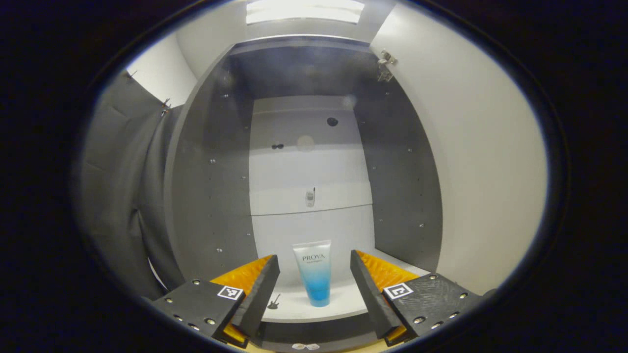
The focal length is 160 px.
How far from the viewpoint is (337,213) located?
1.556ft

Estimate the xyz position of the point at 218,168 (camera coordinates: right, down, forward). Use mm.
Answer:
(-191, -23, 279)

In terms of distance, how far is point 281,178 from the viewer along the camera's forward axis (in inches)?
19.08

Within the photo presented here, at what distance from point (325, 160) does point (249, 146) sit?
0.875 ft

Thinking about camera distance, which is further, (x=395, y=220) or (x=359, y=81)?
(x=359, y=81)

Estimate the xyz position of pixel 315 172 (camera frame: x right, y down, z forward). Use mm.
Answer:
(11, -20, 499)

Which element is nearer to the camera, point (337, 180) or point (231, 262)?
point (231, 262)

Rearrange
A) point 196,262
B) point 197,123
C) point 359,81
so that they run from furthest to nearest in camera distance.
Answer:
point 359,81 > point 197,123 > point 196,262

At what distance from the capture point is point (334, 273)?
321 mm

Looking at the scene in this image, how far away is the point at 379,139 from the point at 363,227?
1.023ft

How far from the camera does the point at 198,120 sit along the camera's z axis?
197mm

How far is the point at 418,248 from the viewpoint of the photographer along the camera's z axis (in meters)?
0.241

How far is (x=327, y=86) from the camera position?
1.613 feet

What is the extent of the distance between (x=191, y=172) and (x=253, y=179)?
29.2cm

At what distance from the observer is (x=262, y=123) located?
527mm

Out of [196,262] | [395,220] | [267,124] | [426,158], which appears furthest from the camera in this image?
[267,124]

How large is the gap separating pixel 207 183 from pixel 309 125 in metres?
0.419

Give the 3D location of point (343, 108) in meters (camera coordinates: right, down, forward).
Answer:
(0.126, -0.326, 0.572)

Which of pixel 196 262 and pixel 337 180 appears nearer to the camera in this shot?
pixel 196 262

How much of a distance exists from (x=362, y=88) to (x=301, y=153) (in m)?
0.329

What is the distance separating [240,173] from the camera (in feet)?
1.339

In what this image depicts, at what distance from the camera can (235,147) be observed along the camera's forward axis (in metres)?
0.376

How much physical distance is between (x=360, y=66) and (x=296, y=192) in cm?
50.2
